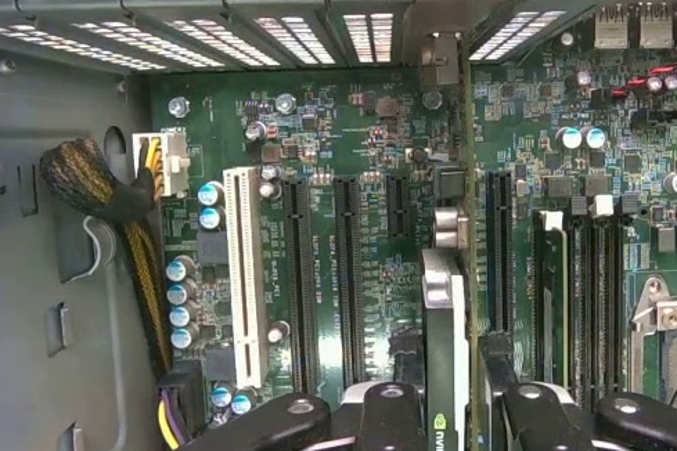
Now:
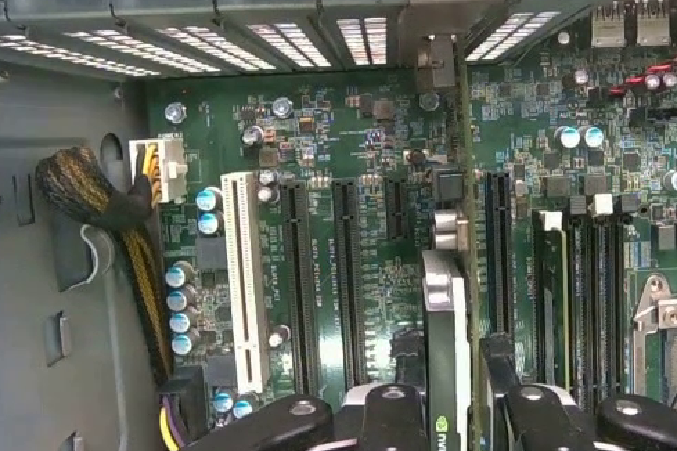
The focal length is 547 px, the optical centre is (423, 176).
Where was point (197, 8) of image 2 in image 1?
[206, 1]
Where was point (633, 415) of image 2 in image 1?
[631, 413]
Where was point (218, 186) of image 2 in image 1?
[220, 180]
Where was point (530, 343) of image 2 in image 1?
[529, 343]
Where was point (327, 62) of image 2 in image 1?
[331, 59]
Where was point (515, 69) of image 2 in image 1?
[518, 70]
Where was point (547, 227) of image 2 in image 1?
[548, 227]
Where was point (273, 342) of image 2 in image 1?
[272, 337]
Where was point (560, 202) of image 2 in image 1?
[560, 202]
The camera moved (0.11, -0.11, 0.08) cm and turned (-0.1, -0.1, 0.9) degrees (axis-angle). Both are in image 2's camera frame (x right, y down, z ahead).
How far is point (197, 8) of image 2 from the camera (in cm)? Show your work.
In image 1: (206, 1)
Lens distortion: small
Corrected for the turn = (206, 1) rotated by (0.1, 0.1, -0.9) degrees = (204, 3)
Parallax in x = 204 - 197 = 7 px, too small to triangulate
Depth by eye ≈ 10.9 cm
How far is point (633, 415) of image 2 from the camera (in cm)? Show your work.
In image 1: (631, 413)
Lens distortion: small
Corrected for the turn = (631, 413) rotated by (0.1, 0.1, -0.9) degrees = (636, 409)
Parallax in y = 409 - 415 = -6 px, too small to triangulate
Depth by eye ≈ 9.6 cm
